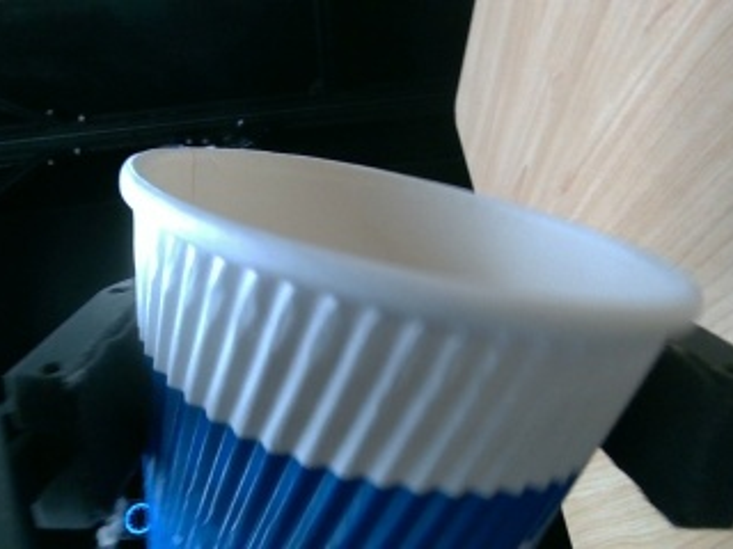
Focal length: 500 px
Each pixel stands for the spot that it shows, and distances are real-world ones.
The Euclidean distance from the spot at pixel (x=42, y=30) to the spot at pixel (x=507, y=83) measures 121.7 centimeters.
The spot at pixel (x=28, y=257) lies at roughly 126.9 centimeters from the camera.
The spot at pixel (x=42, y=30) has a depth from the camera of 112.9 centimeters.
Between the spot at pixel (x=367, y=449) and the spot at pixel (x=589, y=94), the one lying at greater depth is the spot at pixel (x=589, y=94).
